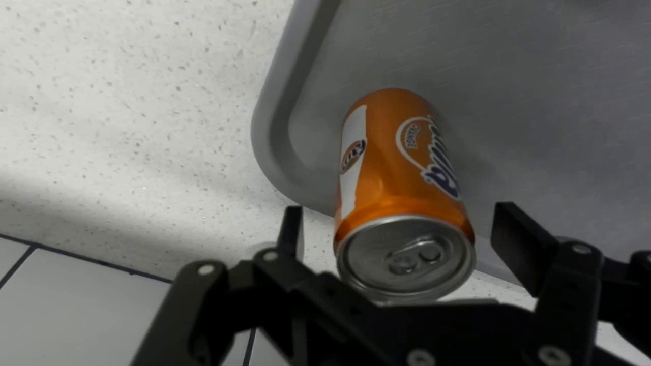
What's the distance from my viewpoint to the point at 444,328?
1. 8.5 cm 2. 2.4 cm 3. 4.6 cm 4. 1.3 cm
1

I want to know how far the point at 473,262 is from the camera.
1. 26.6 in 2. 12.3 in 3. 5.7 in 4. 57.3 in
3

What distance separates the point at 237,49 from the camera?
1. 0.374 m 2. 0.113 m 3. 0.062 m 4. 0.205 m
4

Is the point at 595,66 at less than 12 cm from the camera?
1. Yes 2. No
2

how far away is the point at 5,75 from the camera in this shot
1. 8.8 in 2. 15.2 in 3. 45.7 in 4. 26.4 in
1

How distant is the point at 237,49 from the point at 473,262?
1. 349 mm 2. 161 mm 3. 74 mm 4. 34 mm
2

